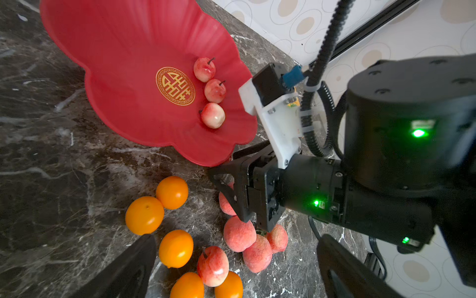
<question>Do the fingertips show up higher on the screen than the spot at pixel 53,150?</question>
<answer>No.</answer>
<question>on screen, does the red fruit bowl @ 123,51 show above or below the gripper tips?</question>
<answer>Above.</answer>
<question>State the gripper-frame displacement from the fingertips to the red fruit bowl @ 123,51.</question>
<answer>14.0cm to the left; 9.5cm up; 17.6cm forward.</answer>
